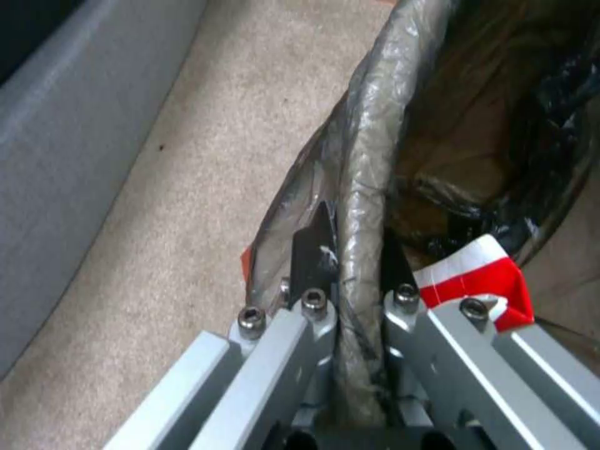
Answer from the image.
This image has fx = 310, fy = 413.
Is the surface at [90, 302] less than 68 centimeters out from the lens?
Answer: Yes
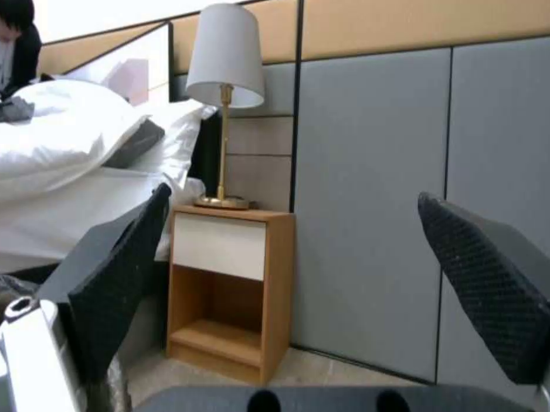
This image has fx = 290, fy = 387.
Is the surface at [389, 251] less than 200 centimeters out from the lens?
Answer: Yes
